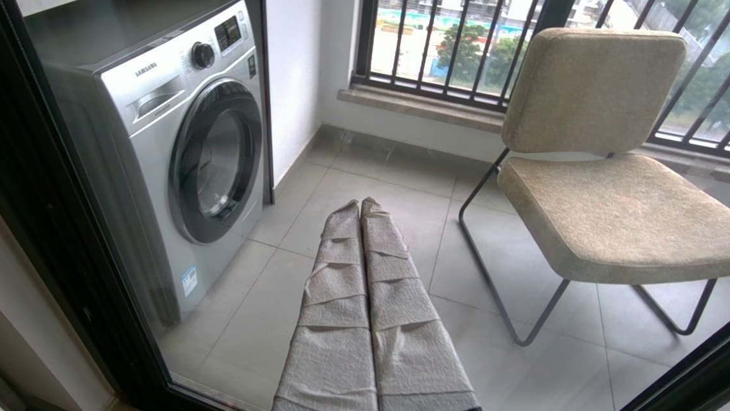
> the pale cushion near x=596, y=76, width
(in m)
About 0.509 meters.
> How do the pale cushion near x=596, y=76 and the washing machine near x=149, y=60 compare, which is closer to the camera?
I'd say the washing machine.
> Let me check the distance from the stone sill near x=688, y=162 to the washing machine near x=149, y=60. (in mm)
I'd say 1949 millimeters.
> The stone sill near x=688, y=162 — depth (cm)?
Close to 161.9 centimeters.
